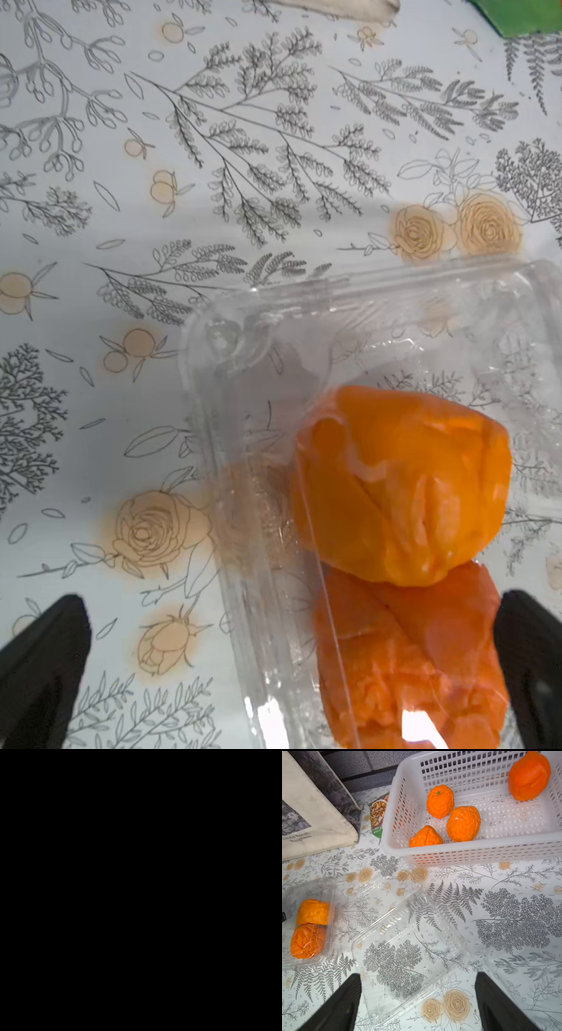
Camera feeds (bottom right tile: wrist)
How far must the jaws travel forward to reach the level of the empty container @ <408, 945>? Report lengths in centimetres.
approximately 16.6 centimetres

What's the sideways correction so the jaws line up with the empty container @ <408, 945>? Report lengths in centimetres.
left by 1.6 centimetres

